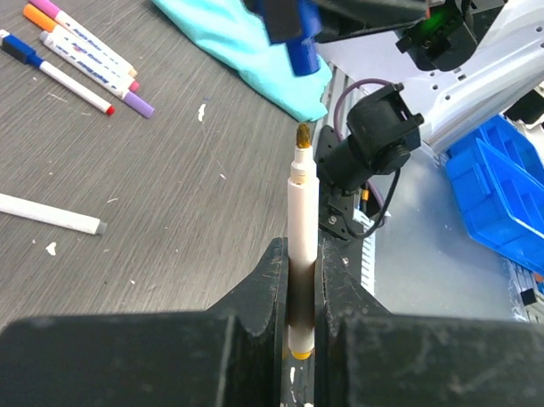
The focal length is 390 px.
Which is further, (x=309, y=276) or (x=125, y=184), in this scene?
(x=125, y=184)

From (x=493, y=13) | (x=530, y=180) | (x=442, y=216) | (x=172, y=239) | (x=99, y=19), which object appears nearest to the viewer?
(x=493, y=13)

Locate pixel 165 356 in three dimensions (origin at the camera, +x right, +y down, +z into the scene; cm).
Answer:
(-0.9, 1.3, 3.3)

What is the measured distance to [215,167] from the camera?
17.09 inches

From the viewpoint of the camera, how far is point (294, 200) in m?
0.108

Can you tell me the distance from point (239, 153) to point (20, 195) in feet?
0.746

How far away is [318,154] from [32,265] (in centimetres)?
36.5

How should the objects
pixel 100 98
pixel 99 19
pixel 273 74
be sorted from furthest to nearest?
1. pixel 273 74
2. pixel 99 19
3. pixel 100 98

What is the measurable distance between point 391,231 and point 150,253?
0.352 meters

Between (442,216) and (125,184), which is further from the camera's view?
(442,216)

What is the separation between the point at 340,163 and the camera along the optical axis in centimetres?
49.5

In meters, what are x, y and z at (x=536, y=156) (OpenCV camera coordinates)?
(0.705, -0.125, 0.964)

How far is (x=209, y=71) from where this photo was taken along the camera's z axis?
1.694 feet

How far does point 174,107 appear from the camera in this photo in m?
0.446

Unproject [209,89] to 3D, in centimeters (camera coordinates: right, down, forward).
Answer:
(-7.8, -14.5, 49.7)

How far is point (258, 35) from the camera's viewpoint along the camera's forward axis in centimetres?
57.4

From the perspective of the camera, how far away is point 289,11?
103 millimetres

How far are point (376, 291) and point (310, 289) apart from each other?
1.324 ft

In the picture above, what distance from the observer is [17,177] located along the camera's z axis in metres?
0.312

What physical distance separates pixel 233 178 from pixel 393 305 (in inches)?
9.94

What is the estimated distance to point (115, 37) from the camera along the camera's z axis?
0.451 m

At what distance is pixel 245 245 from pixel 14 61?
0.269 metres

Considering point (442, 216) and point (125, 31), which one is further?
point (442, 216)
